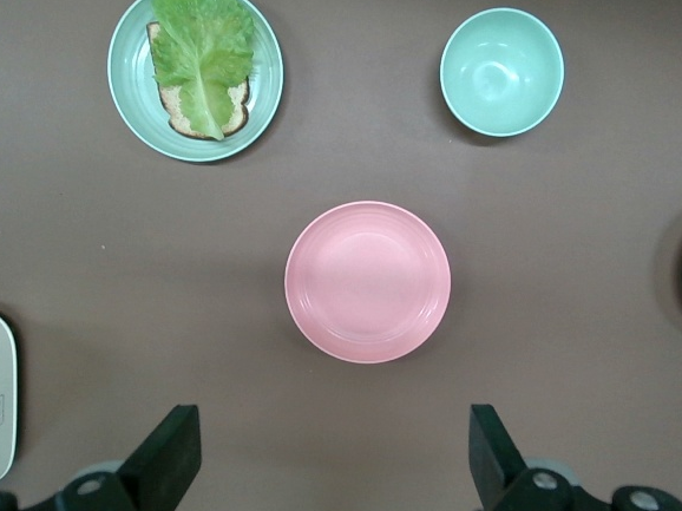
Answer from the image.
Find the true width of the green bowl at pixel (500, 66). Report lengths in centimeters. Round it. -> 14 centimeters
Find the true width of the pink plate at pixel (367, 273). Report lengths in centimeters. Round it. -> 20 centimeters
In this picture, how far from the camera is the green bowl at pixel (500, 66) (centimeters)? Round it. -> 53 centimeters
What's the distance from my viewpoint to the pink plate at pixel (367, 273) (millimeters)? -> 565 millimeters
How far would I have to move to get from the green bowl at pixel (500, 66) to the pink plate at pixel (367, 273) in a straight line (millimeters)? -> 289 millimeters
